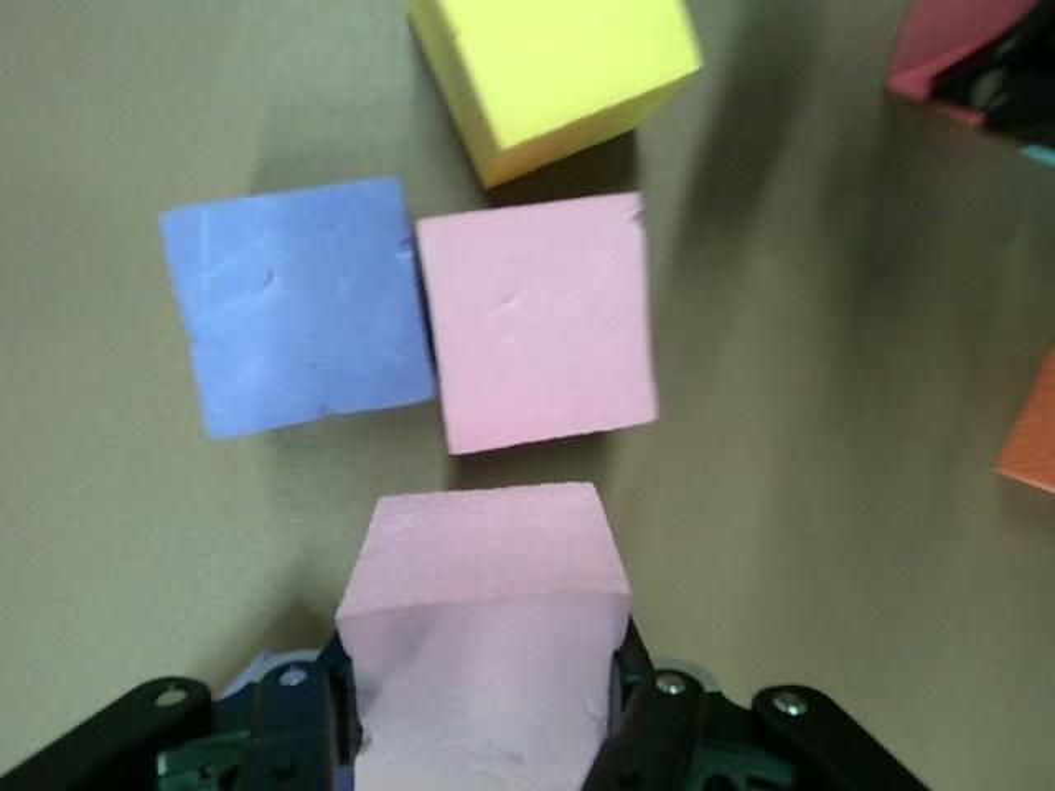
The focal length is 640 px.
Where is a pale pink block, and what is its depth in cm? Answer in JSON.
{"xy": [536, 287], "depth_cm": 17.0}
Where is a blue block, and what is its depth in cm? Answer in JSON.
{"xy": [299, 292], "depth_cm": 16.3}
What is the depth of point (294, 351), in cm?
16.5
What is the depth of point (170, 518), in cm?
22.3
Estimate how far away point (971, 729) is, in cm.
29.6
